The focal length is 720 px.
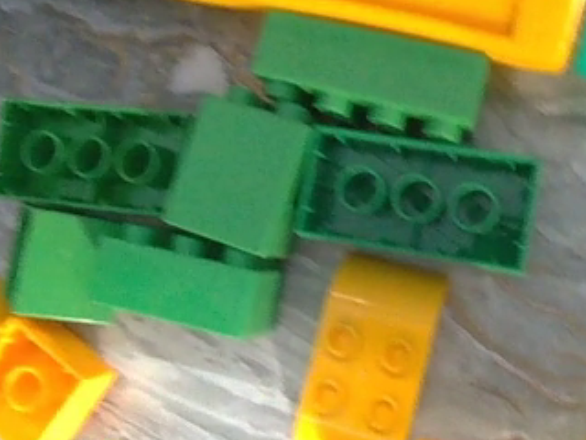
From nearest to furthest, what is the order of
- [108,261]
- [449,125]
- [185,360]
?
[449,125] → [108,261] → [185,360]

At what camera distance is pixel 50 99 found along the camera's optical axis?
0.839ft

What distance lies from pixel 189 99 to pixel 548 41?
11.9cm

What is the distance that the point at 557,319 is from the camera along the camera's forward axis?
20.4cm

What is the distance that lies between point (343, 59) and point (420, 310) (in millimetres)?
73

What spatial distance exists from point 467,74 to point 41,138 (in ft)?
0.438

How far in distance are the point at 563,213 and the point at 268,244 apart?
0.087 m

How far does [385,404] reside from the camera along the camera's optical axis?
19.6 centimetres

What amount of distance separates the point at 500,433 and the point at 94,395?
126 mm

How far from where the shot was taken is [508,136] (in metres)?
0.211

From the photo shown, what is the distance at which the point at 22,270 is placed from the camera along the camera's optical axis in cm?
21.7

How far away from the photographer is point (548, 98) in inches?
8.21

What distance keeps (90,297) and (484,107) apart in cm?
12.9

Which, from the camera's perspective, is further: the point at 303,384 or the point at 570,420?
the point at 303,384

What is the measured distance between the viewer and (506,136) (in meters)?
0.211

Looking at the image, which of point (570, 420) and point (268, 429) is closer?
point (570, 420)

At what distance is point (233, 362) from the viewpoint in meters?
0.231

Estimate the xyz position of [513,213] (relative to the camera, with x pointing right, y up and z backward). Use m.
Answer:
(0.060, 0.002, -0.190)

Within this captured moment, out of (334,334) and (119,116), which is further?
(119,116)

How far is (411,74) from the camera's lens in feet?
0.620

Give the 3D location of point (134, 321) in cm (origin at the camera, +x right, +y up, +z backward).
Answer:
(-5.1, -3.3, -24.1)

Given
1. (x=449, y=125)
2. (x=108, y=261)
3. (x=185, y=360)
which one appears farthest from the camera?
(x=185, y=360)

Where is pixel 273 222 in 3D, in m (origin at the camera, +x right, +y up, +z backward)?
(-0.005, -0.001, -0.197)
